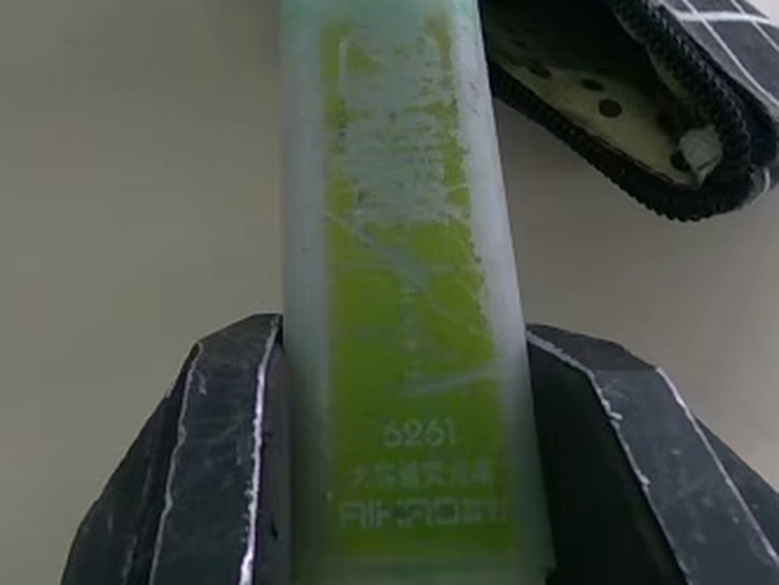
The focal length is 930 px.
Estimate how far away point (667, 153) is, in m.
0.172
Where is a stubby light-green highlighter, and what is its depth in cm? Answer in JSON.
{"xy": [424, 551], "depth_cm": 7.7}
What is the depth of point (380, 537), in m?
0.077
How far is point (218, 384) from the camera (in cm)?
8.0
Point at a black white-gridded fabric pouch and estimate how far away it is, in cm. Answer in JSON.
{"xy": [721, 71], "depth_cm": 15.8}
